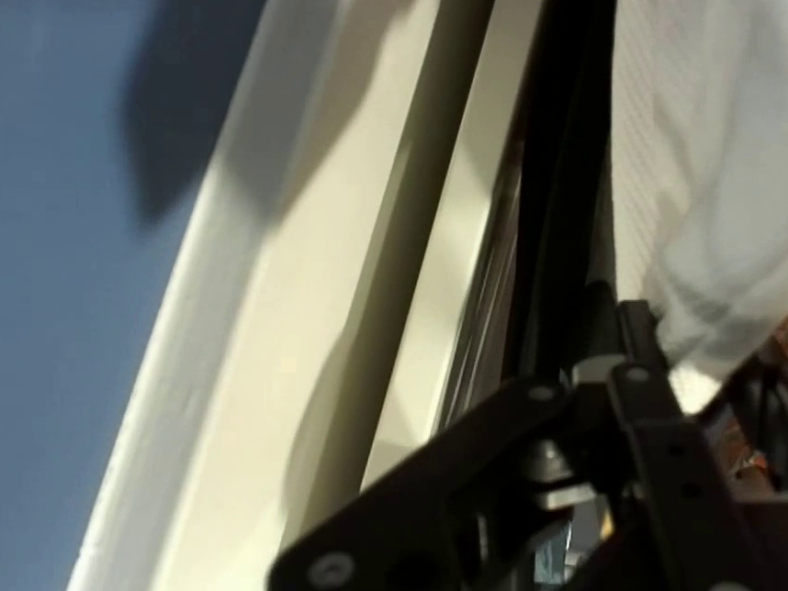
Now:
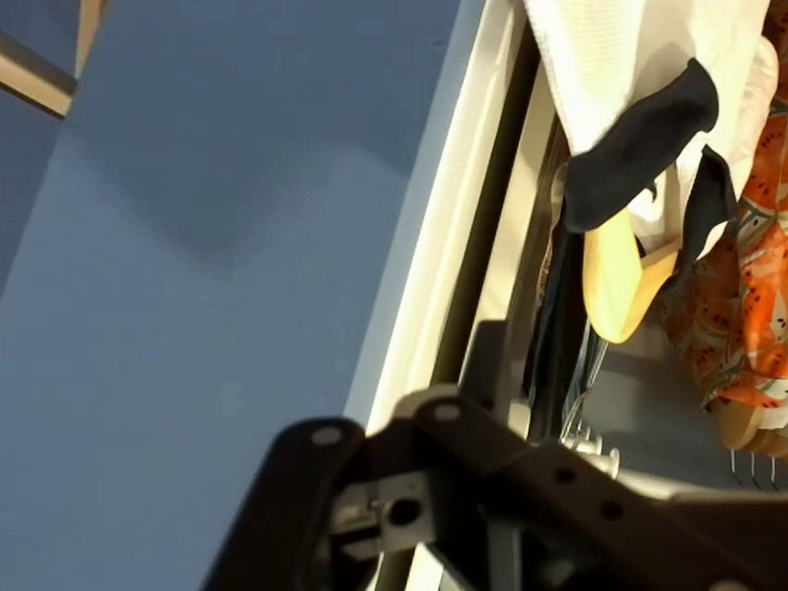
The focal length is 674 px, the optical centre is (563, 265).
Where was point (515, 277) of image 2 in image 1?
[461, 339]
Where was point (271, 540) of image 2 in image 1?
on the gripper
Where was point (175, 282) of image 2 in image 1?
out of view
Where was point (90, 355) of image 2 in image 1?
out of view
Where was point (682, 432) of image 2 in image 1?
hidden
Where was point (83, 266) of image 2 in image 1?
out of view
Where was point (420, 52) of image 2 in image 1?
out of view
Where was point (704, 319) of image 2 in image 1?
hidden
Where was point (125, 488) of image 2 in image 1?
out of view
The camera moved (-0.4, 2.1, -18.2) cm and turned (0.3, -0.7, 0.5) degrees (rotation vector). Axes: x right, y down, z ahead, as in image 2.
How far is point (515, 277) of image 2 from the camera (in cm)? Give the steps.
In image 1: (461, 339)
Lens distortion: small
With the camera's turn undone = (461, 339) rotated by (-0.3, 0.7, -0.5) degrees = (470, 343)
Parallax in y = 343 - 277 = 66 px
Pixels from centre = 343 - 265 = 78 px
Depth = (focal length * move down - pixels from centre * move ahead) / parallax = (674 * 2.1 - 78 * (-18.2)) / 66 = (1415.4 - (-1419.6)) / 66 = 2835 / 66 = 43.0 cm
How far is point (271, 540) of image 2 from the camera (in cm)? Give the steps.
In image 1: it moves with the camera, so can't triangulate
Depth by eye: about 8.6 cm
